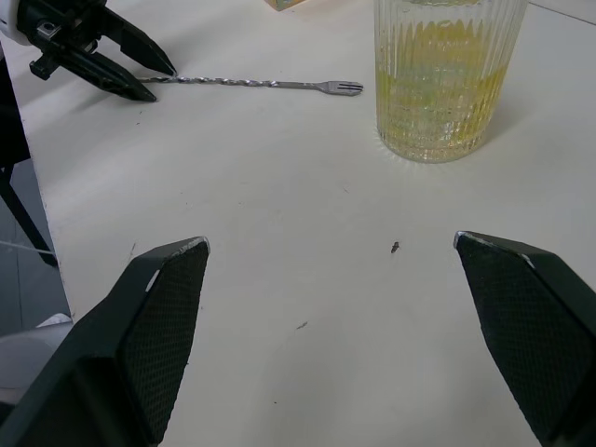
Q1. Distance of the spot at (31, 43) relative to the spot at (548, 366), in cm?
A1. approximately 36.3 centimetres

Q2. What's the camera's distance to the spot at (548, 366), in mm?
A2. approximately 67 millimetres

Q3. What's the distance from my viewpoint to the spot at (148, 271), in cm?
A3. approximately 7.3 centimetres

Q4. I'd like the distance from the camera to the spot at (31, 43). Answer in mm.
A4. approximately 274 millimetres

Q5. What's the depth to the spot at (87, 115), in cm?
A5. approximately 31.2 centimetres

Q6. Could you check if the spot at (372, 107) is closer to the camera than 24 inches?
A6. yes

